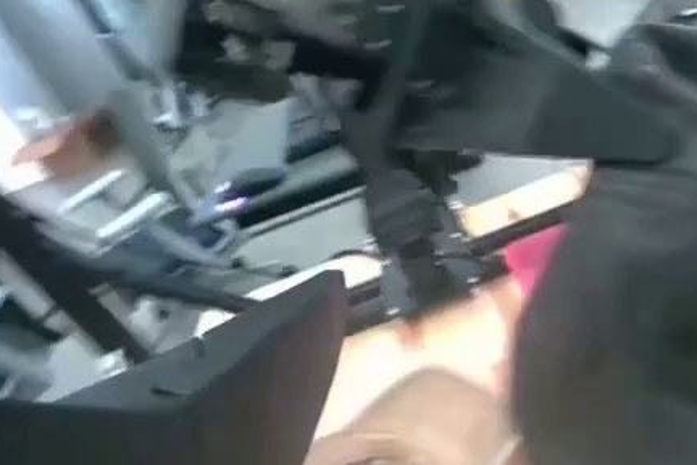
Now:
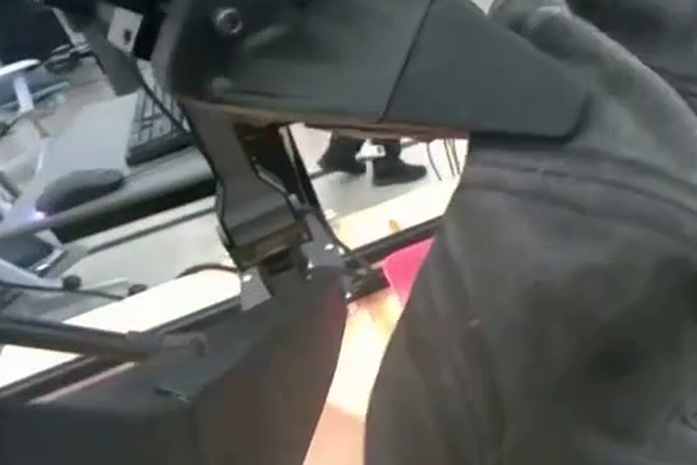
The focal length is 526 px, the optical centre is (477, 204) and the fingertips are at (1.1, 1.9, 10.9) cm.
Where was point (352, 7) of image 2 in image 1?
[499, 70]
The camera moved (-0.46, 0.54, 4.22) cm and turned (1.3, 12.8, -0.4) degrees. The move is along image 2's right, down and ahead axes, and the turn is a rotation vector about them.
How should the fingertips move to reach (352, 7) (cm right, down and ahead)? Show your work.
Match in image 1: (499, 70)
Lens distortion: small
With the camera's turn undone = (499, 70) rotated by (-1.3, -12.8, 0.4) degrees = (382, 80)
Parallax in y = 80 − 7 = 73 px
Pixels from centre = 80 − 204 = -124 px
Depth = (focal length × move down − pixels from centre × move ahead) / parallax = (526 × 0.54 − (-124) × 4.22) / 73 = (284.04 − (-523.28)) / 73 = 807.32 / 73 = 11.1 cm
Right of the camera = (x − centre x) × depth / focal length = (352 − 477) × 11.1 / 526 = -2.6 cm
Down from the camera = (y − centre y) × depth / focal length = (7 − 204) × 11.1 / 526 = -4.2 cm
Offset = (right, down, depth) − fingertips = (-2.6, -4.2, 11.1) − (1.1, 1.9, 10.9) = (-3.7, -6.1, 0.2) cm
If I closed now, would that point be between the fingertips? no
